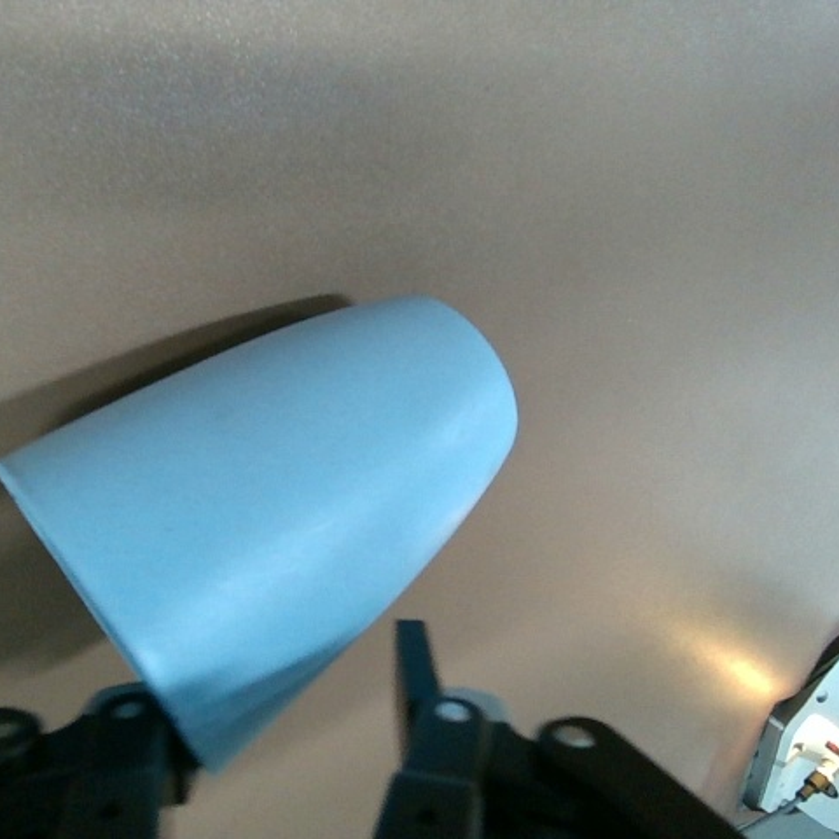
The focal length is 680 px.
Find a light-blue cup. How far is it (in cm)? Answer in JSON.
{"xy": [238, 514], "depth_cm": 11.6}
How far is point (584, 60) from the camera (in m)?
0.197
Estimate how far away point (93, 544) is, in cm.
10.6
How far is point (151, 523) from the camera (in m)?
0.110
